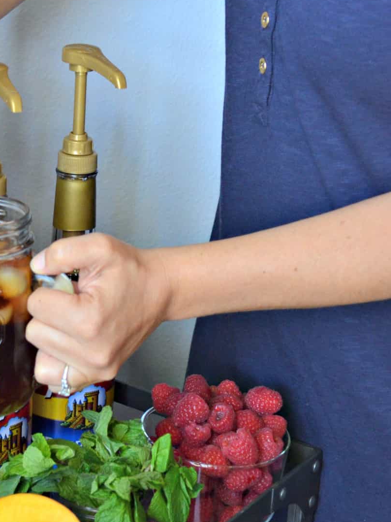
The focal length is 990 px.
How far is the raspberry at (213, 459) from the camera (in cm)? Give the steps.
Edges: (213, 444), (213, 477)
Actual span ≈ 2.7 cm
Apparent span = 477 - 444 = 33 px
Distance from the camera = focal length * actual span / apparent span = 990 * 2.7 / 33 = 81.0 cm
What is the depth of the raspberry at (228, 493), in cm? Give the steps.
Edges: (217, 491), (241, 501)
Actual span ≈ 2.3 cm
Apparent span = sqrt((241 - 217)^2 + (501 - 491)^2) = 26 px
Distance from the camera = focal length * actual span / apparent span = 990 * 2.3 / 26 = 87.6 cm
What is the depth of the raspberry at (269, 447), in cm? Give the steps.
Edges: (265, 427), (265, 462)
Actual span ≈ 3.1 cm
Apparent span = 462 - 427 = 35 px
Distance from the camera = focal length * actual span / apparent span = 990 * 3.1 / 35 = 87.7 cm
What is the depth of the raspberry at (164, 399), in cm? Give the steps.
Edges: (165, 383), (165, 415)
Actual span ≈ 3.0 cm
Apparent span = 415 - 383 = 32 px
Distance from the camera = focal length * actual span / apparent span = 990 * 3.0 / 32 = 92.8 cm
